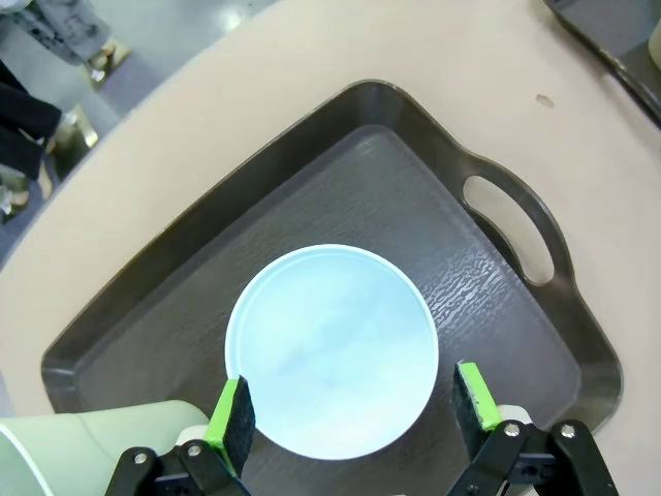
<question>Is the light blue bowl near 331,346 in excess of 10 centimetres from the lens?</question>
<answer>Yes.</answer>
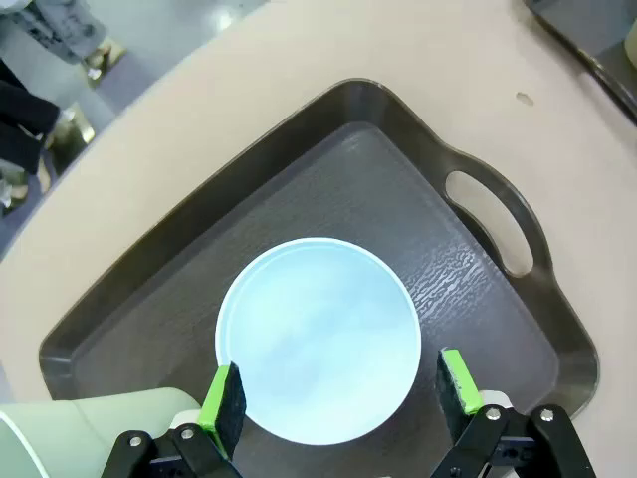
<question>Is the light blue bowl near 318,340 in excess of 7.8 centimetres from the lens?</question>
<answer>Yes.</answer>
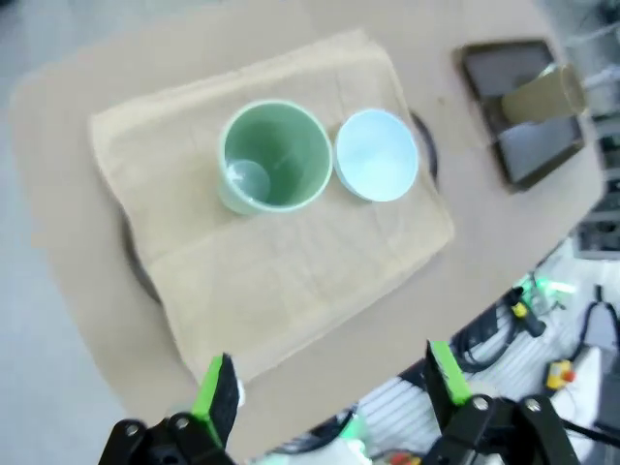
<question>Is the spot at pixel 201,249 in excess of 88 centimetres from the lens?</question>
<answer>No.</answer>
